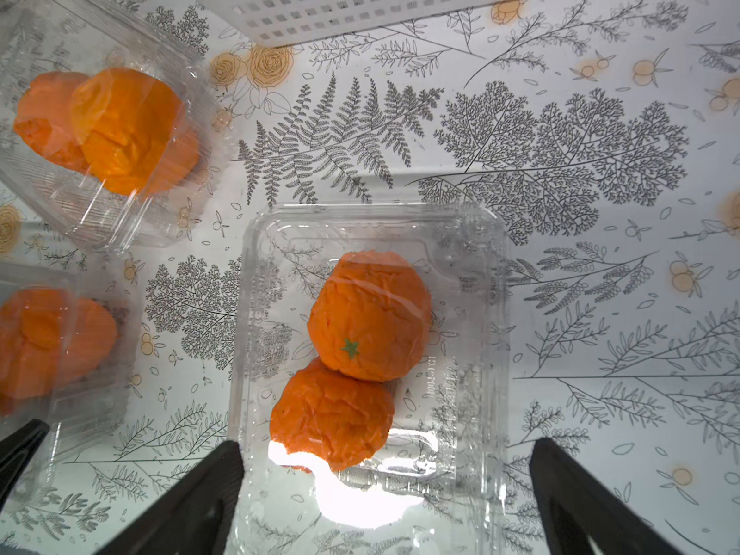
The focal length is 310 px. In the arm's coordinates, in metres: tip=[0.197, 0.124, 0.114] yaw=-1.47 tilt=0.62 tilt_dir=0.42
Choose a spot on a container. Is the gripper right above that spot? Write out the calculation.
Container: pixel (416, 500)
Where the gripper would land: (419, 385)
Error right in the image ~ -0.003 m
Error up in the image ~ -0.065 m
Image right, in the arm's axes = (cos(yaw), sin(yaw)) = (cos(-1.47), sin(-1.47)) = (0.101, -0.995)
Image up, in the arm's axes = (-sin(yaw), cos(yaw)) = (0.995, 0.101)
Move = error right * image right + error up * image up = -0.003 * (0.101, -0.995) + (-0.065) * (0.995, 0.101) = (-0.065, -0.004) m
New position = tip + move = (0.197, 0.124) + (-0.065, -0.004) = (0.132, 0.120) m
Distance to move = sqrt((-0.065)**2 + (-0.004)**2) = 0.065 m
Lined up (within 0.02 m)? 0.065 >= 0.02, so no
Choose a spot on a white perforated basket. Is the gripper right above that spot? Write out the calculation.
White perforated basket: pixel (274, 21)
Where the gripper would land: (419, 385)
Error right in the image ~ -0.098 m
Error up in the image ~ 0.231 m
Image right, in the arm's axes = (cos(yaw), sin(yaw)) = (cos(-1.47), sin(-1.47)) = (0.101, -0.995)
Image up, in the arm's axes = (-sin(yaw), cos(yaw)) = (0.995, 0.101)
Move = error right * image right + error up * image up = -0.098 * (0.101, -0.995) + 0.231 * (0.995, 0.101) = (0.220, 0.121) m
New position = tip + move = (0.197, 0.124) + (0.220, 0.121) = (0.417, 0.245) m
Distance to move = sqrt(0.220**2 + 0.121**2) = 0.251 m
Lined up (within 0.02 m)? 0.251 >= 0.02, so no
